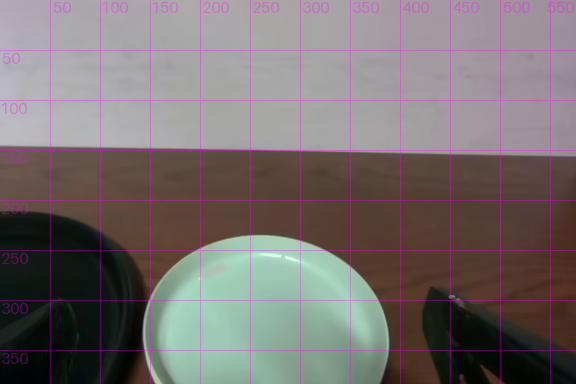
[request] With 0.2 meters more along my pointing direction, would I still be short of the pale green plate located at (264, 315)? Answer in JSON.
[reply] {"result": false}
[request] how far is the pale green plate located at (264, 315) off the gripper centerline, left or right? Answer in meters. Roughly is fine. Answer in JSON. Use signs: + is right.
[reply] {"right_m": 0.02}
